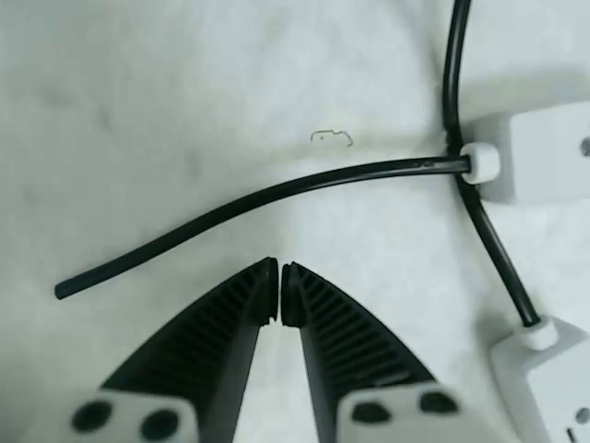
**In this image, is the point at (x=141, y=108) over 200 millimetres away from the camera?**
no

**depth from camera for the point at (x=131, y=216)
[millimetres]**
That's 130 millimetres.

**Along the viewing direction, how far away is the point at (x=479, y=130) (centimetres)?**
Roughly 13.0 centimetres.

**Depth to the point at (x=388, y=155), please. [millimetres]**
Somewhere near 135 millimetres.

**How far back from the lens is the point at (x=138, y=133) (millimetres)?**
Its depth is about 127 millimetres.

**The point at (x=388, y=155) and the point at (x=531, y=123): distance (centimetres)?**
It's about 4.0 centimetres.

